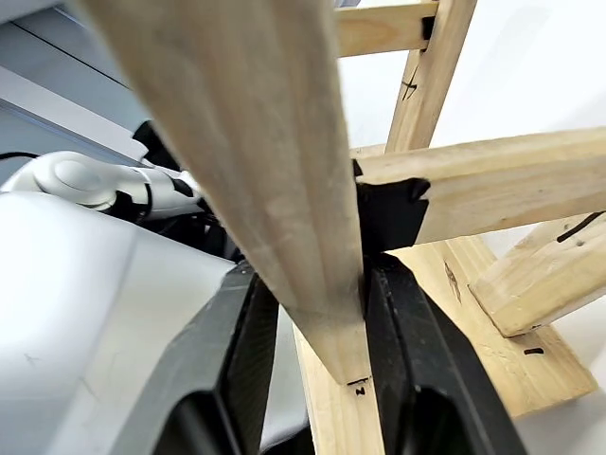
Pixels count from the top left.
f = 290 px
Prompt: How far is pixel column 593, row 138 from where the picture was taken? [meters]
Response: I'd estimate 0.073m.

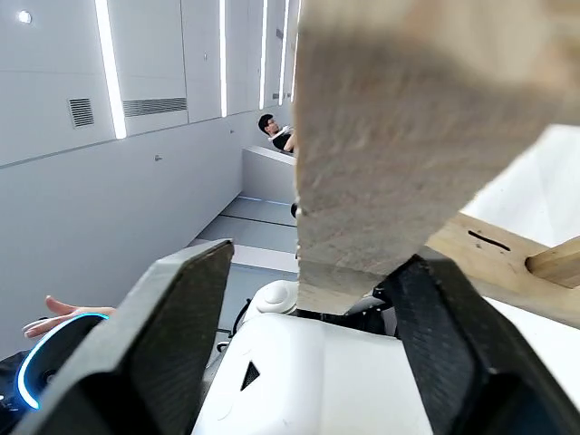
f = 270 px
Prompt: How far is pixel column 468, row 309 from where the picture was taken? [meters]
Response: I'd estimate 0.060m.

